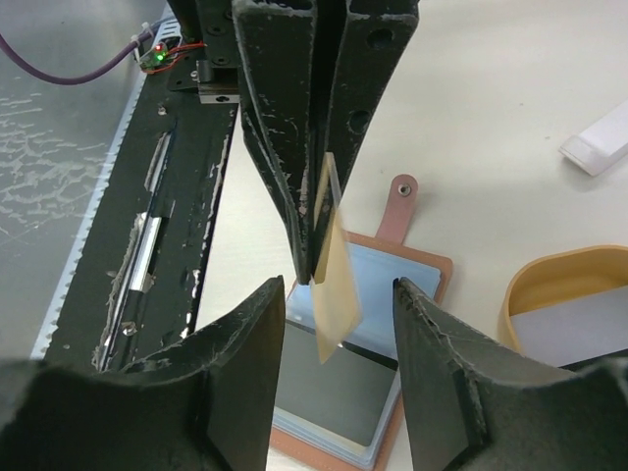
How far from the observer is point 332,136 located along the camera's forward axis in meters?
0.151

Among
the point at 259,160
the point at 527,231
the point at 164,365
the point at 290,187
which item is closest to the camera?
the point at 164,365

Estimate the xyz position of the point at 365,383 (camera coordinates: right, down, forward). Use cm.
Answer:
(3.2, 9.2, 26.2)

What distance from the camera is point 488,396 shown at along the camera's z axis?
0.050 meters

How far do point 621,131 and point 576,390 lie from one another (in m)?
0.349

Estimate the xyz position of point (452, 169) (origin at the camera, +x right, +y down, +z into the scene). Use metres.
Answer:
(0.115, -0.054, 0.342)

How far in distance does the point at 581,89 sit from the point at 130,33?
0.521 metres

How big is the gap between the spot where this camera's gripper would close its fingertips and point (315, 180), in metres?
0.041

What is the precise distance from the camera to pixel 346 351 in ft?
0.899

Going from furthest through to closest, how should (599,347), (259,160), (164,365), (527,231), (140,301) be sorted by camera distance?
(140,301) → (527,231) → (599,347) → (259,160) → (164,365)

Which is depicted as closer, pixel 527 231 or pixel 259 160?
pixel 259 160

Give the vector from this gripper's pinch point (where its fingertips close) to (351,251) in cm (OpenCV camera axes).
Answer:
(2.0, -0.5, 16.7)

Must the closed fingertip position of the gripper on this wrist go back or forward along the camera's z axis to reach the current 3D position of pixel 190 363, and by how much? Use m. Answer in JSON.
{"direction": "back", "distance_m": 0.073}

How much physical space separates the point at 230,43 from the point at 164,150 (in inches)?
11.85

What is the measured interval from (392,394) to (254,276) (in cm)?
13.9

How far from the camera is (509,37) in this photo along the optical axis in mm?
406

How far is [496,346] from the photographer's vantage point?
8.4 centimetres

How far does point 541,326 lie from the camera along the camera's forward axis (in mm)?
249

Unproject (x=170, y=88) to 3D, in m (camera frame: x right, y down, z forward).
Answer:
(-0.153, -0.157, 0.465)

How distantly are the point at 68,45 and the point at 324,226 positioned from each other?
1.855 feet

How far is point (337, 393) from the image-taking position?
0.262 m

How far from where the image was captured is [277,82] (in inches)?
5.15

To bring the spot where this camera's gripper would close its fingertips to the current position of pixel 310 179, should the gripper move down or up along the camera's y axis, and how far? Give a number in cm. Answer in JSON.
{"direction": "up", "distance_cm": 3.9}

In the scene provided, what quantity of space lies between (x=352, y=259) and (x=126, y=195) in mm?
227

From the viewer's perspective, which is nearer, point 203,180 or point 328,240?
point 328,240

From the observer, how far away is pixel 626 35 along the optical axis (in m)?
0.375
